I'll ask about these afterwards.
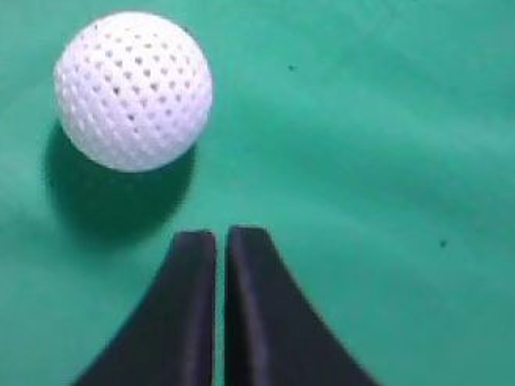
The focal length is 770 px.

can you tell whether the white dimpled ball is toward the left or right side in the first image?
left
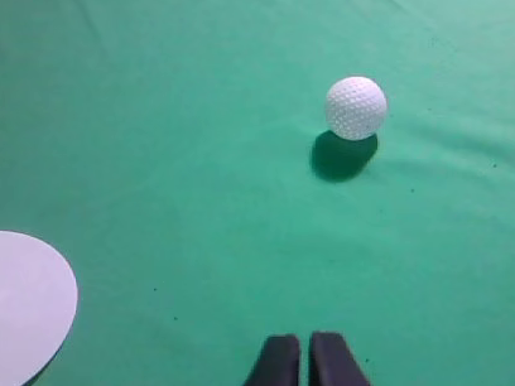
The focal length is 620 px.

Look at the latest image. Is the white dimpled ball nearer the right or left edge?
right
